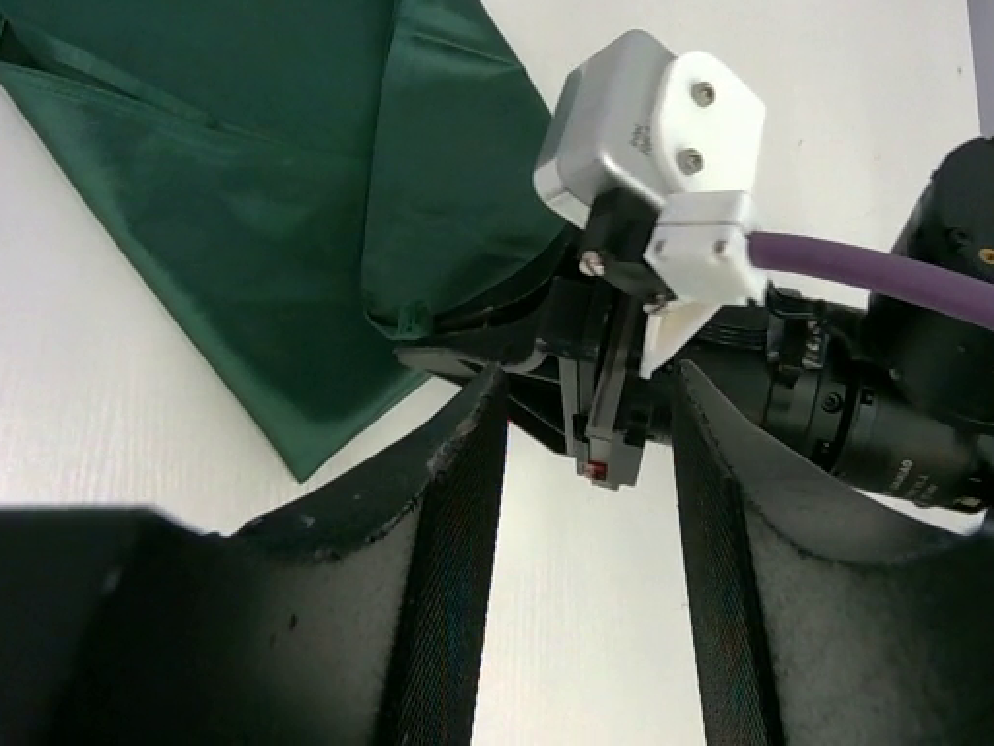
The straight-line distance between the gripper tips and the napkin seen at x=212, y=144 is 27.6 cm.
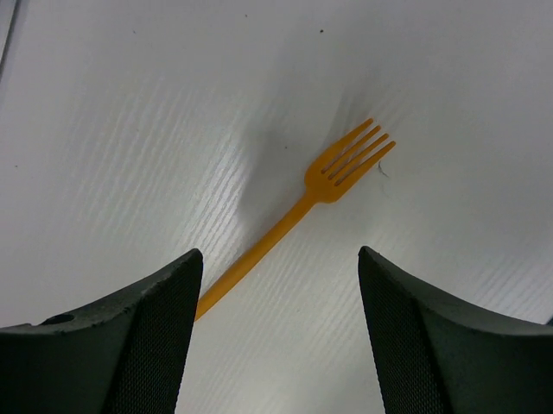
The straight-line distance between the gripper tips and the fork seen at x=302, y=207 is 3.9 cm.
